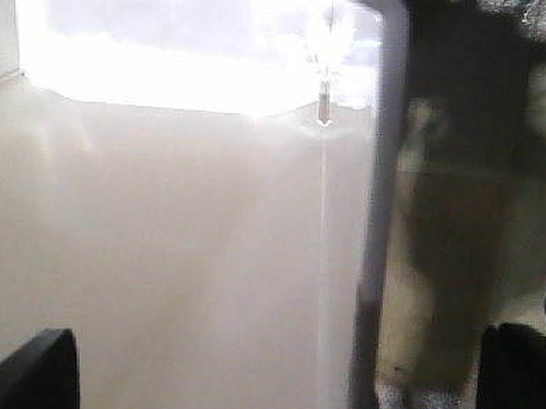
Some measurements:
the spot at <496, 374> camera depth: 11.1 centimeters.
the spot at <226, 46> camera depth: 58.2 centimeters.
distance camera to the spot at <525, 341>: 10.6 centimeters.
